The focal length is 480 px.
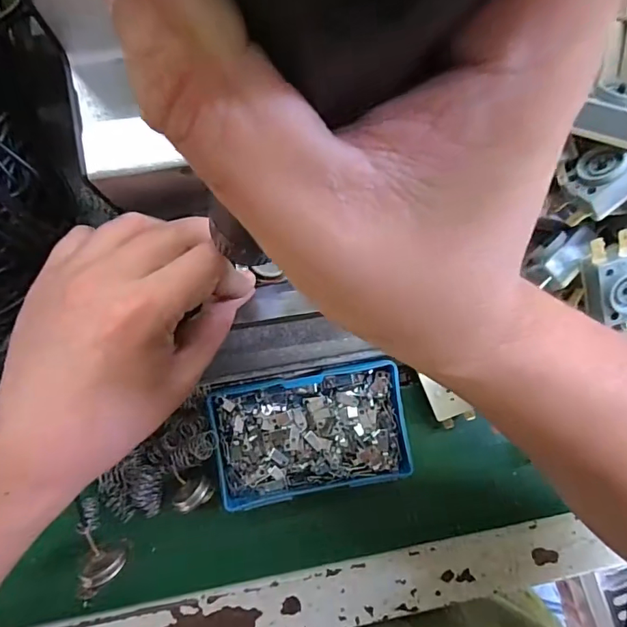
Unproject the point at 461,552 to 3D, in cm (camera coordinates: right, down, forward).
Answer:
(9.5, 15.4, 30.6)

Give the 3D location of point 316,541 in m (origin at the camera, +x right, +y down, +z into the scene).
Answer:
(0.002, 0.154, 0.321)

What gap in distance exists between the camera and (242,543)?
1.015ft

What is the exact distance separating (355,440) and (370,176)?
241 mm

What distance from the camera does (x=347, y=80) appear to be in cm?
7.4

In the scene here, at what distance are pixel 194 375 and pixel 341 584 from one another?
0.177 meters

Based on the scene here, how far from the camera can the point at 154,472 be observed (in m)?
0.281

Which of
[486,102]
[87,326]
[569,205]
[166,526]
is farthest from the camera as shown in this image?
[166,526]

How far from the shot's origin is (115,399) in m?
0.195

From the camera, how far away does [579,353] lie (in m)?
0.137

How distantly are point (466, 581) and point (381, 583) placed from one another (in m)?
0.055

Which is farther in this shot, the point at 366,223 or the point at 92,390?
the point at 92,390

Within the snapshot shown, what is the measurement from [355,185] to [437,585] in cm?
30.5

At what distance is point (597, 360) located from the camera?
0.140m

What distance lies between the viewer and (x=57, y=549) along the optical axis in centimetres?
29.2

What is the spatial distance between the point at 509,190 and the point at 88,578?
0.280 metres

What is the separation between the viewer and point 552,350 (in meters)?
0.133

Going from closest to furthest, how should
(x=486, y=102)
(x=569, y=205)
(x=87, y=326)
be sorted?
(x=486, y=102), (x=87, y=326), (x=569, y=205)

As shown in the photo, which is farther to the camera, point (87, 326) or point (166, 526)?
point (166, 526)

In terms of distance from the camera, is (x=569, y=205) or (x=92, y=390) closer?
(x=92, y=390)

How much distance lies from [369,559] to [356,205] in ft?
0.929

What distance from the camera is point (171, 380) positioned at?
0.208 meters

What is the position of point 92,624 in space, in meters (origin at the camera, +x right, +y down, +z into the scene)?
(-0.133, 0.187, 0.286)
